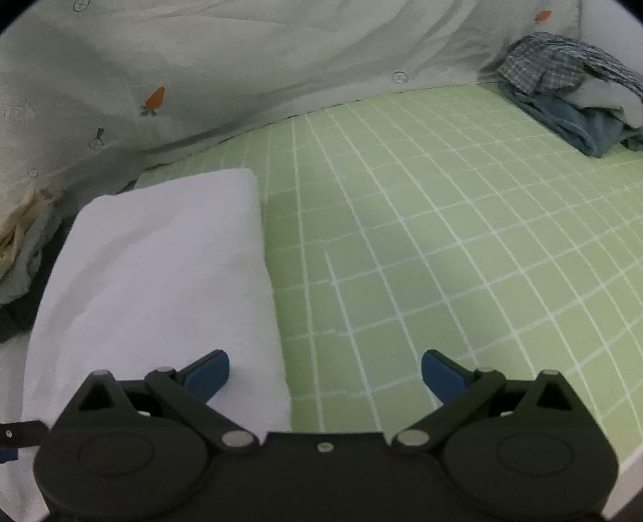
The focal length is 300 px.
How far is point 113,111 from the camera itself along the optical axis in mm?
363

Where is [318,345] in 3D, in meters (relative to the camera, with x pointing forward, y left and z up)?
(0.204, 0.006, -0.047)

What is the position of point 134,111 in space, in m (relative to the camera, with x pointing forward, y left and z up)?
(0.381, 0.337, 0.292)

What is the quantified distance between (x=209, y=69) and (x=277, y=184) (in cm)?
26.9

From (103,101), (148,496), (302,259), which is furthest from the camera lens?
(103,101)

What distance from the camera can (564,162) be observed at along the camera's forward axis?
279 millimetres

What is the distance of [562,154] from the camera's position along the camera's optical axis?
11.40 inches

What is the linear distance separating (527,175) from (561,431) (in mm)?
327

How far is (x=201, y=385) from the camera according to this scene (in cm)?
10.0

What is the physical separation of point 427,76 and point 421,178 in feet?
1.213

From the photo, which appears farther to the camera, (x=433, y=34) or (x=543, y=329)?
(x=433, y=34)

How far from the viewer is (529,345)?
16.8cm

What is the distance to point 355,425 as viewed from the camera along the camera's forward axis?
0.164 meters

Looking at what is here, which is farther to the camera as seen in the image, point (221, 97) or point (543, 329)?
point (221, 97)

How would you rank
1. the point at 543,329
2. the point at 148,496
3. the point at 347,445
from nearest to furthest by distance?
the point at 148,496 → the point at 347,445 → the point at 543,329

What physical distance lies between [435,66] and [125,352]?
0.659 metres

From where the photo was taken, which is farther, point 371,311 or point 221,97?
point 221,97

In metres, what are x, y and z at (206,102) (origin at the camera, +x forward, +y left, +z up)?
(0.423, 0.209, 0.305)

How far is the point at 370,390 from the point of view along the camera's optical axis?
17.7 cm

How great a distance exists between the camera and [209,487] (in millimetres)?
40

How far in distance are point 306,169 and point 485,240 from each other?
222 mm

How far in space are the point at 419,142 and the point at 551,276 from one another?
0.238 meters

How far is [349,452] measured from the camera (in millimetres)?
52
